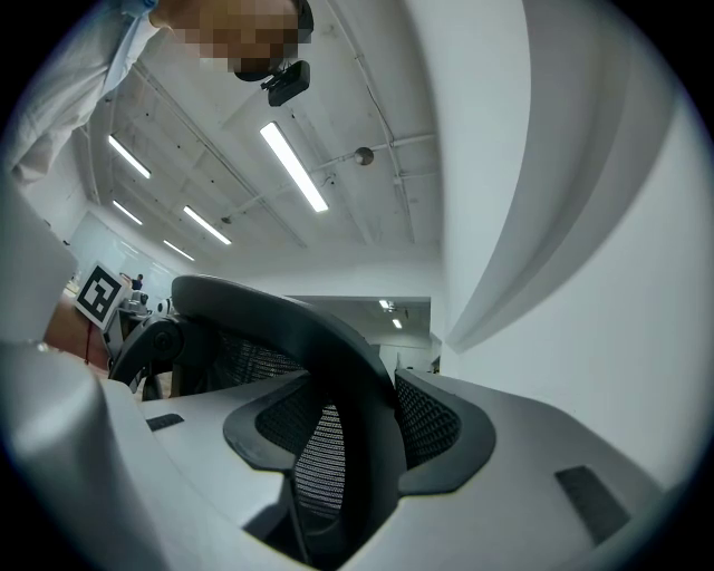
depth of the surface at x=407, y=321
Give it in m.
Depth: 6.425 m.
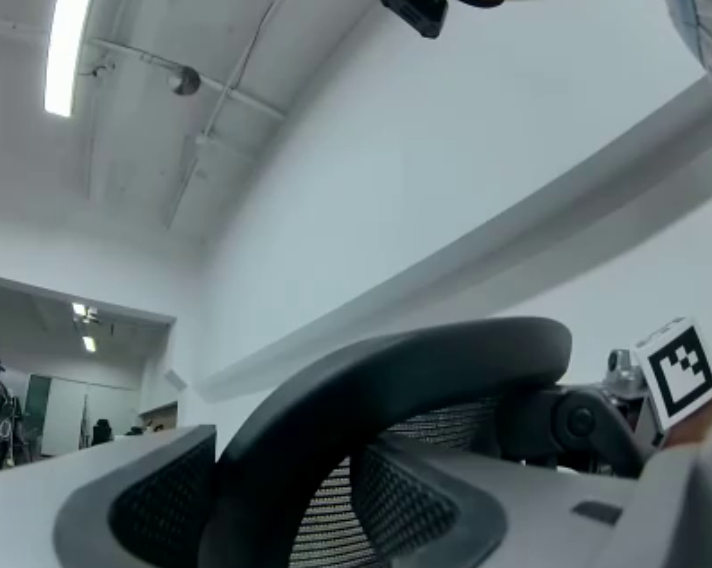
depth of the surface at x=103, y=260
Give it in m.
Depth: 1.815 m.
